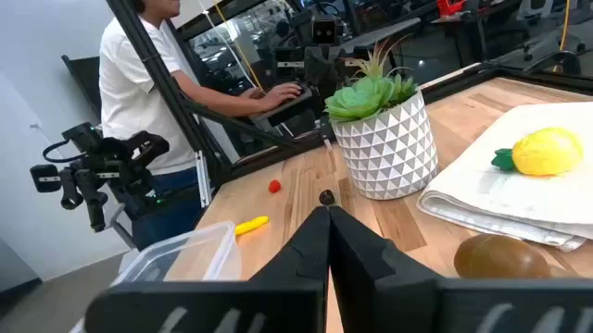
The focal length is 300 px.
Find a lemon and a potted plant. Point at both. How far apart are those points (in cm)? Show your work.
Lemon: at (547, 153), depth ~ 29.1 cm
Potted plant: at (375, 109), depth ~ 37.9 cm
Gap across the image ~ 15.8 cm
Depth gap = 37.9 - 29.1 = 8.8 cm
Total distance = sqrt(gap across the image**2 + depth gap**2) = sqrt(15.8**2 + 8.8**2) = 18.1 cm
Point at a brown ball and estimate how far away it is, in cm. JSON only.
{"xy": [493, 255], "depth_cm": 22.7}
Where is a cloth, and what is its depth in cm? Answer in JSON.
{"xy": [515, 204], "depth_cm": 29.7}
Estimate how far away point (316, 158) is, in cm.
69.5
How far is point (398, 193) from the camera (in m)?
0.419
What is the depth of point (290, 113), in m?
1.167
